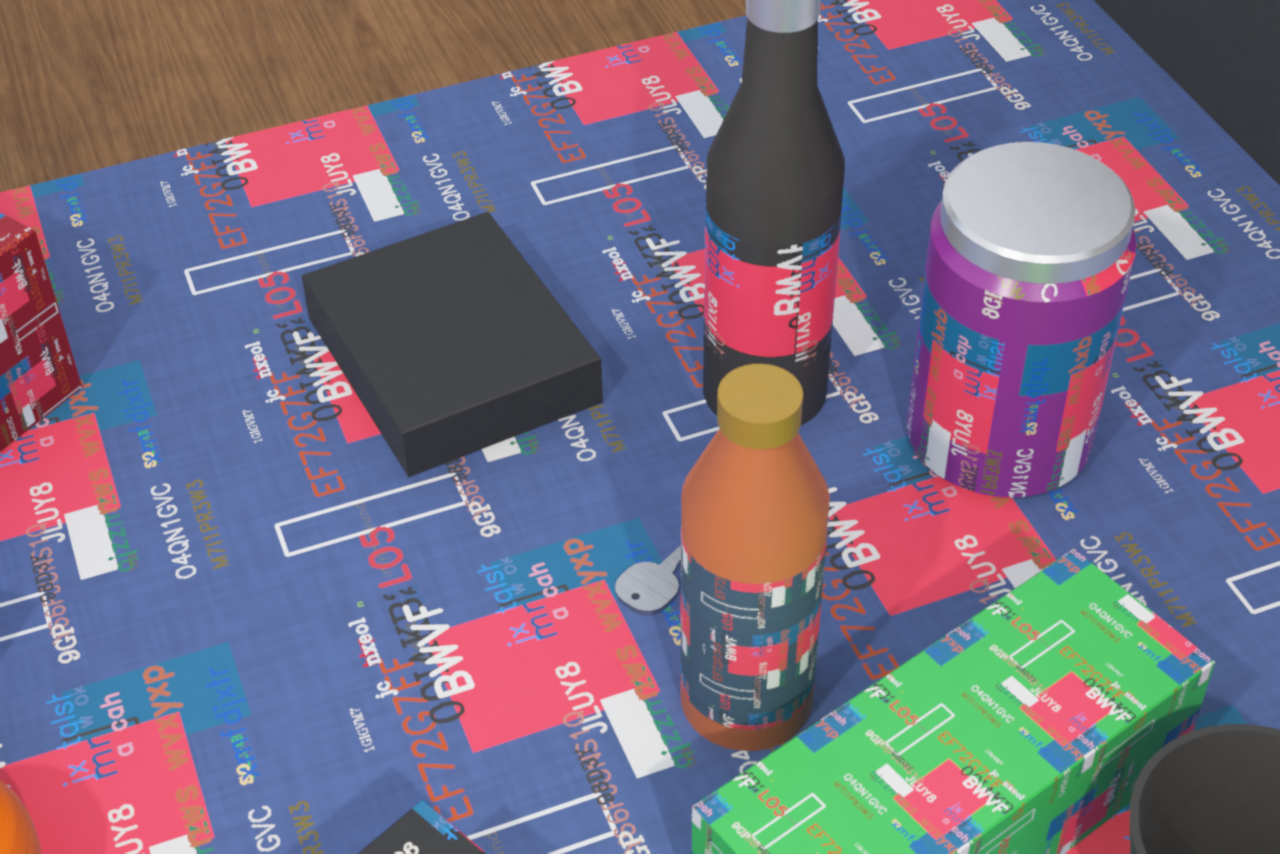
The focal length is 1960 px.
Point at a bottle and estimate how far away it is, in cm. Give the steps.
Location: (752, 567)
Endpoints: (681, 556), (824, 558)
Apparent span = √((824 - 681)² + (558 - 556)²) = 143 px
Actual span ≈ 5.4 cm
Distance = focal length · actual span / apparent span = 1960 · 5.4 / 143 = 74.0 cm
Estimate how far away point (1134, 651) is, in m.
0.748
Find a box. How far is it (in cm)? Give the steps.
Location: (452, 342)
Endpoints: (347, 379), (555, 299)
Apparent span = √((555 - 347)² + (379 - 299)²) = 223 px
Actual span ≈ 10.7 cm
Distance = focal length · actual span / apparent span = 1960 · 10.7 / 223 = 94.0 cm
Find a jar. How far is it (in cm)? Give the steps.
Location: (1019, 317)
Endpoints: (982, 493), (1052, 144)
Apparent span = √((1052 - 982)² + (493 - 144)²) = 356 px
Actual span ≈ 15.9 cm
Distance = focal length · actual span / apparent span = 1960 · 15.9 / 356 = 87.5 cm
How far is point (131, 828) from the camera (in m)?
0.777
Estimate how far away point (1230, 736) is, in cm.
70.7
